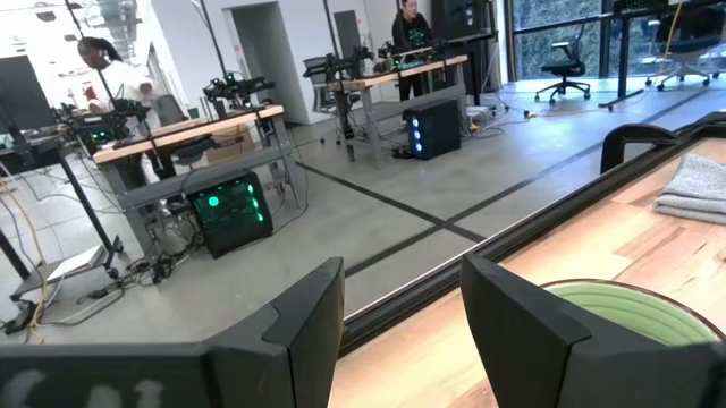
- Tell me the distance between the camera and the surface at (609,91). Report lengths in cm. Roughly is fine. Digits only.
= 449
- Need depth of the surface at (440,96) from the camera. Report lengths in cm. Roughly is fine. Digits only.
= 370
- Is the surface at (457,25) or the surface at (186,297) the nearer one?
= surface at (186,297)
- I'd like the distance from the camera to the surface at (486,201). Report lengths in cm. Roughly is fine. Digits only.
= 255
- Give me the depth of the surface at (9,82). Report lengths in cm. Roughly is fine. Digits only.
= 220
- What's the distance from my viewpoint to the surface at (562,189) (cm)? Roughly is fine. Digits only.
= 245
